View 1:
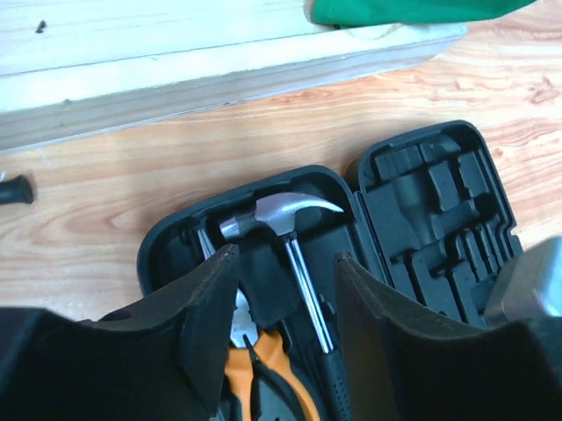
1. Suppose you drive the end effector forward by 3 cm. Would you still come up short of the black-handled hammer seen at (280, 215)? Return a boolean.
true
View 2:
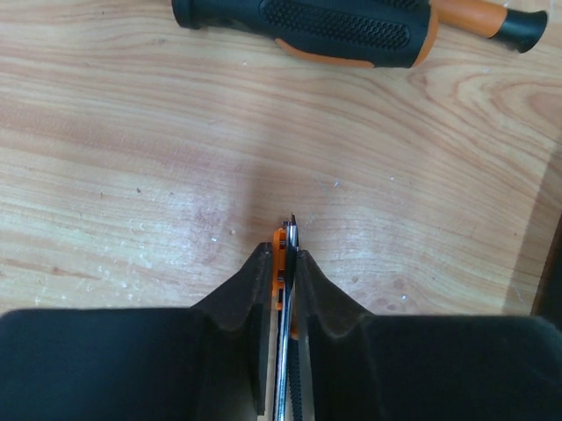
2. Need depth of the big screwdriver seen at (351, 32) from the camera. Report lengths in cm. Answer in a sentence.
The scene depth at the big screwdriver seen at (351, 32) is 11.8 cm.
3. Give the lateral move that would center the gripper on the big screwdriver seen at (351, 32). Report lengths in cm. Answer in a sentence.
To be in line with the big screwdriver seen at (351, 32), the fingertips should slide 2.2 cm right.
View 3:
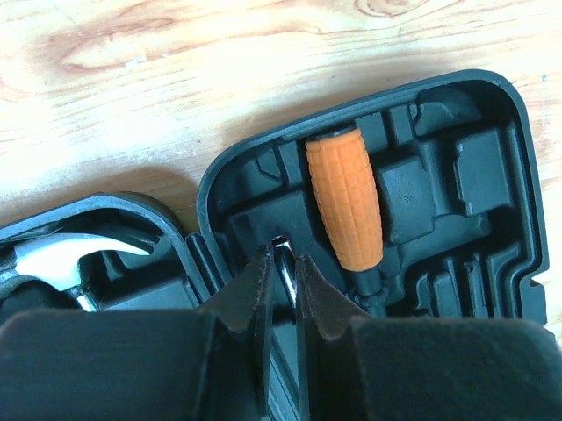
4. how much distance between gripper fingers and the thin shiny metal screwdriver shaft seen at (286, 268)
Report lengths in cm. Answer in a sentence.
From the end effector fingertips to the thin shiny metal screwdriver shaft seen at (286, 268) it is 0.8 cm.
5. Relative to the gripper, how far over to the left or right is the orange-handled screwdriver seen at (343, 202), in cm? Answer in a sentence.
For the fingers to line up with the orange-handled screwdriver seen at (343, 202), the hand should shift 2.4 cm right.
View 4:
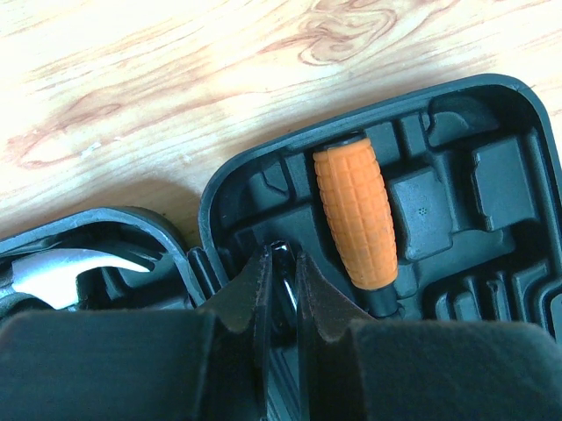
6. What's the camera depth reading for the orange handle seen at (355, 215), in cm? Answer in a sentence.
The camera's distance to the orange handle seen at (355, 215) comes out to 12.7 cm.
